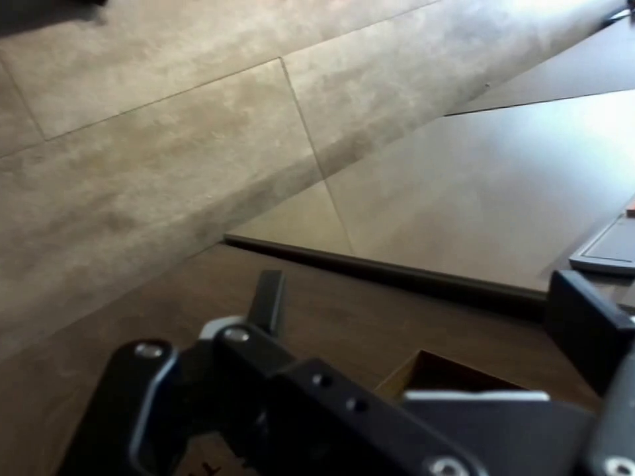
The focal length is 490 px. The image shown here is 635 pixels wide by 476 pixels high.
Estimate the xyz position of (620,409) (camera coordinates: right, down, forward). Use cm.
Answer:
(5.2, 2.9, 8.2)

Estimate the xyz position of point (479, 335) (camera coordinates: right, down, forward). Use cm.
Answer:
(12.1, 7.3, 36.1)

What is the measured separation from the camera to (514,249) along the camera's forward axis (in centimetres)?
42.2

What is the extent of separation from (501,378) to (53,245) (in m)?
0.641

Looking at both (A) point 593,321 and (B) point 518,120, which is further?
(B) point 518,120

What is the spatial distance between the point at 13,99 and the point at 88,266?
251 mm

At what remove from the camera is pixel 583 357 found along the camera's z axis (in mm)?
137

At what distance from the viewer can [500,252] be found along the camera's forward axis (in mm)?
429

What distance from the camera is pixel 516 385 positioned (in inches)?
12.00

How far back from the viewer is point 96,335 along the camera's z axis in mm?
607

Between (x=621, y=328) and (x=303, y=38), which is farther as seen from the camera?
(x=303, y=38)

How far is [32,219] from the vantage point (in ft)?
2.256

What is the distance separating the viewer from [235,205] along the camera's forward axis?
0.876 meters

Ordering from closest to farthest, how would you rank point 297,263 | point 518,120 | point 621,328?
point 621,328 < point 297,263 < point 518,120

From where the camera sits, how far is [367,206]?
67.6 centimetres

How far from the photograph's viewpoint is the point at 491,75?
4.078 ft

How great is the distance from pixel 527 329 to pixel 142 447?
12.79 inches

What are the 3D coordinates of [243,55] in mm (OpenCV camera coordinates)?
(-129, -322, 856)

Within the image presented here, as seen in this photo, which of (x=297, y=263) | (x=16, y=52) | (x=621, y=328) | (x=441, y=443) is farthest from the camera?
(x=16, y=52)

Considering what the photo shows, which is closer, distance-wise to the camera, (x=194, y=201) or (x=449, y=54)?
(x=194, y=201)

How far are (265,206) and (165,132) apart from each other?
8.80 inches

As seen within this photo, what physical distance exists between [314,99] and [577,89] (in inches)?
18.68

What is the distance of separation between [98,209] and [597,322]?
73.6 cm
